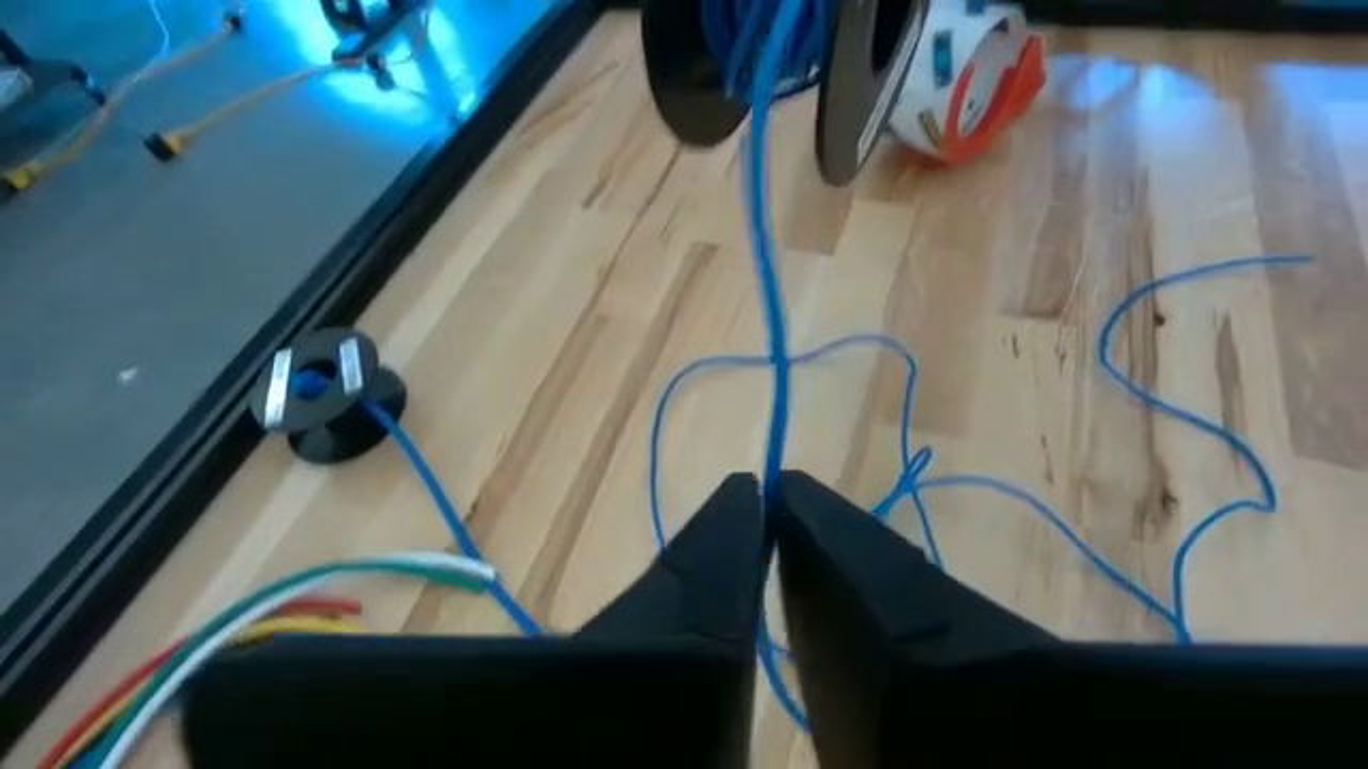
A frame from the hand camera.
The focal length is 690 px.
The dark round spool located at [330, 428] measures 7 cm across.
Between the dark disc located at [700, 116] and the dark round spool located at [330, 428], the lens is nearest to the dark disc.
